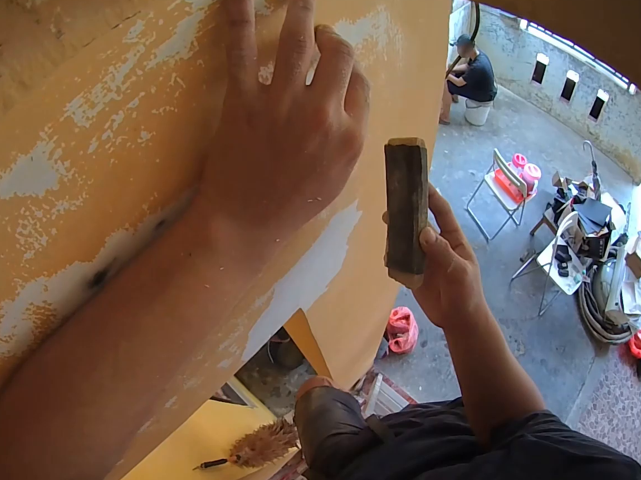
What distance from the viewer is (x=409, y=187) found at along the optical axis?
11.45 inches

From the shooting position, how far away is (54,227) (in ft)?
0.408

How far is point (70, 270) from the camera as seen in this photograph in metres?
0.143

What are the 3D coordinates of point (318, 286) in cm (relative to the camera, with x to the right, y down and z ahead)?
(-0.2, 6.1, 45.2)

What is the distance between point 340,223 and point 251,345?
17.7cm

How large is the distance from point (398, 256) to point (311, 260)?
11.0 cm

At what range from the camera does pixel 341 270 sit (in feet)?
1.592

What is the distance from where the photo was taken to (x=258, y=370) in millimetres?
2539

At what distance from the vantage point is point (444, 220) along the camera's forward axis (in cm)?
32.8

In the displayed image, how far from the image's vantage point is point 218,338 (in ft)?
1.039

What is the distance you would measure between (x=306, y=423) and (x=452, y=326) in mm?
495

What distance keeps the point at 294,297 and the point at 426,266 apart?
16.8 centimetres

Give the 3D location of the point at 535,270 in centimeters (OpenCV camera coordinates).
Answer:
(199.4, 24.3, 268.2)

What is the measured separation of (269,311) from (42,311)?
258mm

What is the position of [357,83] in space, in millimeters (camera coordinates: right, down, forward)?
(24, -90, 182)

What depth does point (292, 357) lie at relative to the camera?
253.6 centimetres

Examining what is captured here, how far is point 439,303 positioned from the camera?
33.6cm

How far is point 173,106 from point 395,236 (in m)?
0.228
